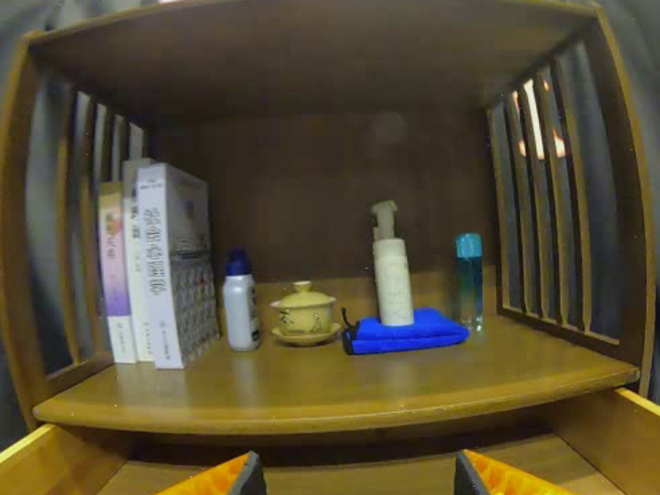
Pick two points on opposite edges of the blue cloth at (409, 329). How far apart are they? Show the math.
Real size ≈ 12.5 cm
Opposite edges: (351, 337), (459, 323)
Size in pixels = sqrt((459 - 351)^2 + (337 - 323)^2) = 109 px
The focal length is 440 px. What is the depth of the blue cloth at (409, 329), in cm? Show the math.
Depth = focal length * real size / size in pixels = 440 * 12.5 / 109 = 50.5 cm
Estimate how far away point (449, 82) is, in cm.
51.7
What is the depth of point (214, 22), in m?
0.321
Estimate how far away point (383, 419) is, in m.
0.301
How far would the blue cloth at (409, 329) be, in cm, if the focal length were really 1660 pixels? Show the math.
Depth = focal length * real size / size in pixels = 1660 * 12.5 / 109 = 190.4 cm
